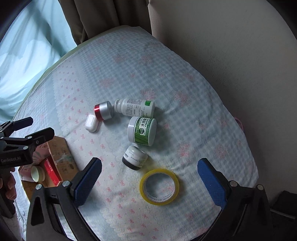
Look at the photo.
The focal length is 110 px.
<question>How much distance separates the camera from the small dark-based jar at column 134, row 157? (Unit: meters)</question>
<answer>0.255 meters.</answer>
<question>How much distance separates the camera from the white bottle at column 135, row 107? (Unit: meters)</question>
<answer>0.286 meters.</answer>
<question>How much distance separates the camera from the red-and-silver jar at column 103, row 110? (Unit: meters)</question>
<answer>0.290 meters.</answer>
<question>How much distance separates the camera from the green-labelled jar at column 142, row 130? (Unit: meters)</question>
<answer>0.253 meters.</answer>
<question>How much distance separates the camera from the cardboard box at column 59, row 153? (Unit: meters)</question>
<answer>0.252 meters.</answer>
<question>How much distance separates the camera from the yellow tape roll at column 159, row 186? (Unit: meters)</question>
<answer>0.274 meters.</answer>
